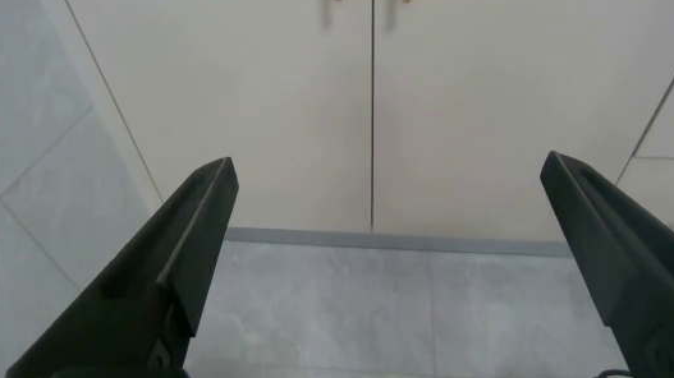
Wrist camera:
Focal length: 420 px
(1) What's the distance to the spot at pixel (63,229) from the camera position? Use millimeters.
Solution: Around 623 millimeters.
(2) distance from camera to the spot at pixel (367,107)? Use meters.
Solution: 0.617 meters or so.
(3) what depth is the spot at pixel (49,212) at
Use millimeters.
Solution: About 597 millimeters.
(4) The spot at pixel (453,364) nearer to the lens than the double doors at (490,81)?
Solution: no
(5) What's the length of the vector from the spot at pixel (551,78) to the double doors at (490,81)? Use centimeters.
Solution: They're about 8.3 centimeters apart.
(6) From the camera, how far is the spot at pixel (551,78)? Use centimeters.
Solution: Roughly 55.1 centimeters from the viewpoint.
